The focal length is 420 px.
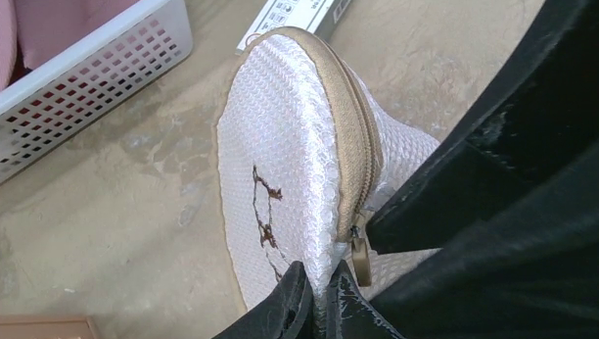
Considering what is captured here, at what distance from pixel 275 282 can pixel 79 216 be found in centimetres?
29.4

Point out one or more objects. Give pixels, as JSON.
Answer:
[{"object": "white mesh laundry bag", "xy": [291, 146]}]

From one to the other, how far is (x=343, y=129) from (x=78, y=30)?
313 millimetres

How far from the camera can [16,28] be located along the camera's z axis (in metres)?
0.313

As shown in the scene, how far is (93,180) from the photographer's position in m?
0.395

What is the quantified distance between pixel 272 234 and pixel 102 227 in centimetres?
27.5

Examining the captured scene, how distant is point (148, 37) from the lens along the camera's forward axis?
351 millimetres

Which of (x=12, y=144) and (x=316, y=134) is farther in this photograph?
(x=12, y=144)

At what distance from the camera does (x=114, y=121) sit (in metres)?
0.412

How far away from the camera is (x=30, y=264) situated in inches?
14.92

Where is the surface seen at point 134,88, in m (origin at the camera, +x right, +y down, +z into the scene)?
(-0.147, -0.072, 0.403)

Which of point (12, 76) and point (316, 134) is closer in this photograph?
point (316, 134)

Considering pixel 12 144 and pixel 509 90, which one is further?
pixel 12 144

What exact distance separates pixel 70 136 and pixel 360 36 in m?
0.282

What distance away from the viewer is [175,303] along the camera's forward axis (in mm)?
344

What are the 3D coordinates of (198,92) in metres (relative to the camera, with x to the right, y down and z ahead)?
(-0.091, -0.070, 0.405)

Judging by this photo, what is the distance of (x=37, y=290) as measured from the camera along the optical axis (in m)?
0.370

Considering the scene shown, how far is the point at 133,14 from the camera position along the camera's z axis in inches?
12.15
